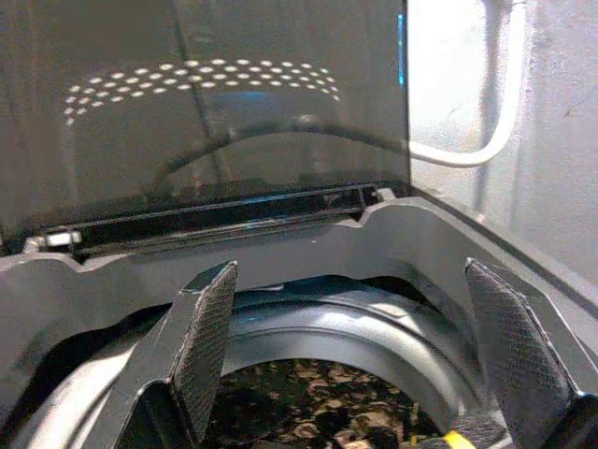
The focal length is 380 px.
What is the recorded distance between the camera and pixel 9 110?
333 millimetres

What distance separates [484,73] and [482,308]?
0.66 m

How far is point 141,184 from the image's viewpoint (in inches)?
15.26

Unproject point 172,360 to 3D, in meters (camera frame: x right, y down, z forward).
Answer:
(-0.024, 0.025, 0.069)

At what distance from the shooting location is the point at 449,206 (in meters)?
0.38

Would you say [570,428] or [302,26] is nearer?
[570,428]

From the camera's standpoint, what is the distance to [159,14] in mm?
336

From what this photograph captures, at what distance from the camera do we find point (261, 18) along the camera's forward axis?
1.170 ft

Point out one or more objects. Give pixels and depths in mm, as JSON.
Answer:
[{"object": "drum", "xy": [308, 327], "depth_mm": 502}]

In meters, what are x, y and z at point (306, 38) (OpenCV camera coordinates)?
(0.005, -0.184, 0.373)

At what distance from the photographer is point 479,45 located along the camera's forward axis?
2.013 ft

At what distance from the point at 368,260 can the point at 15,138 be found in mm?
367

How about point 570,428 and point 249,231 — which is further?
point 249,231

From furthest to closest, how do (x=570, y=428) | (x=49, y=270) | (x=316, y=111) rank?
(x=316, y=111) → (x=49, y=270) → (x=570, y=428)

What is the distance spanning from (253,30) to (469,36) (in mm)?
418

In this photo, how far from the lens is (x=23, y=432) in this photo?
1.063 feet

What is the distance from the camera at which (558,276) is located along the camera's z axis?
25.8 cm

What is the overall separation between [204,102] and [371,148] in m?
0.19
